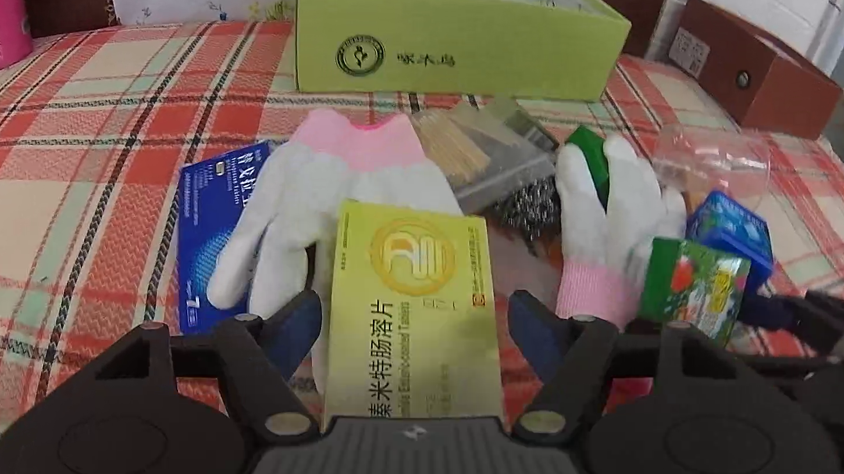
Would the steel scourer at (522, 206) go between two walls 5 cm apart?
yes
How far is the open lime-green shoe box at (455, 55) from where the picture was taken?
Roughly 31.9 cm.
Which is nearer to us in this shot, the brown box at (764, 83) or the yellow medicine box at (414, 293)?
The yellow medicine box is closest.
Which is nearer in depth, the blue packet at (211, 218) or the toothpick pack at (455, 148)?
the blue packet
